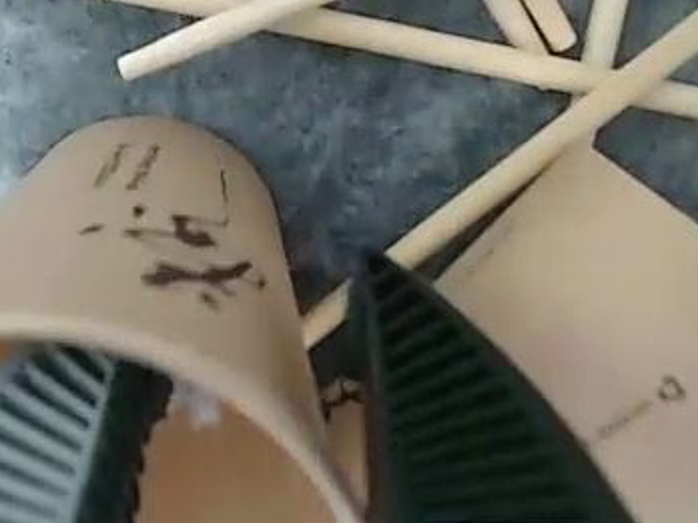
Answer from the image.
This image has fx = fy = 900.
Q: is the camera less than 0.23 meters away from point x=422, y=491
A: yes
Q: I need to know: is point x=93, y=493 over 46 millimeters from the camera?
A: yes
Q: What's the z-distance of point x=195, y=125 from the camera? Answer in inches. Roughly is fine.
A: Roughly 7 inches from the viewpoint.
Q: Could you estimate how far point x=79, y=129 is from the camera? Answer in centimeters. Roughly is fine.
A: About 17 centimeters.
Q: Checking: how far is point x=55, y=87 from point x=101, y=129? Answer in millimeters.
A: About 15 millimeters.
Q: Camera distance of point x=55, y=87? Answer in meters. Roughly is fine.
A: It's roughly 0.17 meters from the lens.
